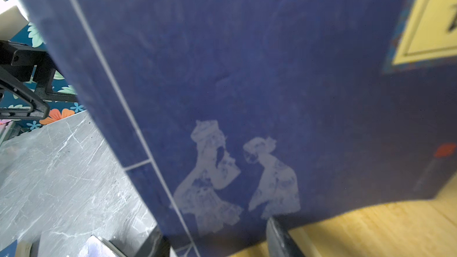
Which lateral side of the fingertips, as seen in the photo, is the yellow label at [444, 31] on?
right

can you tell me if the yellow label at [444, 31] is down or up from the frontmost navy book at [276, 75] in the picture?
up

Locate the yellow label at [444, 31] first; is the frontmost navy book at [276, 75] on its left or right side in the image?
left

